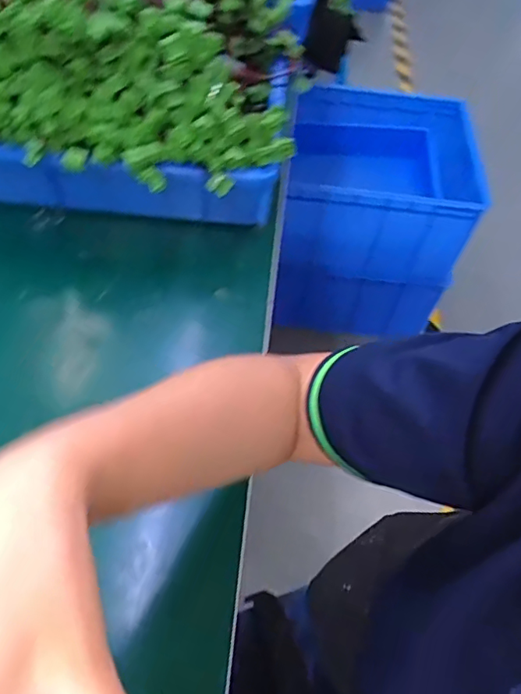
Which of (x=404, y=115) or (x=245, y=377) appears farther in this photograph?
(x=404, y=115)

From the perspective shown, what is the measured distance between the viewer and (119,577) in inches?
13.59

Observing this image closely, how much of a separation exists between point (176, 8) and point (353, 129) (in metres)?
0.868

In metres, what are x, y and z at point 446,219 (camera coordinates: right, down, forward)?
(0.379, -0.260, 1.100)

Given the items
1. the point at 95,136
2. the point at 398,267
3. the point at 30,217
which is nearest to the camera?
the point at 95,136

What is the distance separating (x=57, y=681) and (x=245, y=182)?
0.430 meters

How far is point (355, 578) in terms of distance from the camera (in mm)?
471

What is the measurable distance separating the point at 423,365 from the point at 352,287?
40.54 inches

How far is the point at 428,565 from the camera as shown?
304 mm

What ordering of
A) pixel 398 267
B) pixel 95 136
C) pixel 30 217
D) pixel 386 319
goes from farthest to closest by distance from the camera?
pixel 386 319 → pixel 398 267 → pixel 30 217 → pixel 95 136

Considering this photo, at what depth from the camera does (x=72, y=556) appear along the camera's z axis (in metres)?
0.164

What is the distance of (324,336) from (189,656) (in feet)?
4.167

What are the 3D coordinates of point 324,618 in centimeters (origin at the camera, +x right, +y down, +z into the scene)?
(5.5, 23.6, 46.8)

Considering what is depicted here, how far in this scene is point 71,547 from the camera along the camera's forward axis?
16.6cm

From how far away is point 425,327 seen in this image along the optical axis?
144.7cm

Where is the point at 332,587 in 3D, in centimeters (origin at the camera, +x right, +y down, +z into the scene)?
(6.6, 21.9, 49.2)

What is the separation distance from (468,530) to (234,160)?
364 millimetres

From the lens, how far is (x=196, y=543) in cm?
35.7

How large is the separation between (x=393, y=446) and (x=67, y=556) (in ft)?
0.543

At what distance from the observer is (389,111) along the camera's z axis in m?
1.243

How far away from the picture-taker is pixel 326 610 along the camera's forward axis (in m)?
0.474

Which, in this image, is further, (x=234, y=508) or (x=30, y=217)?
(x=30, y=217)
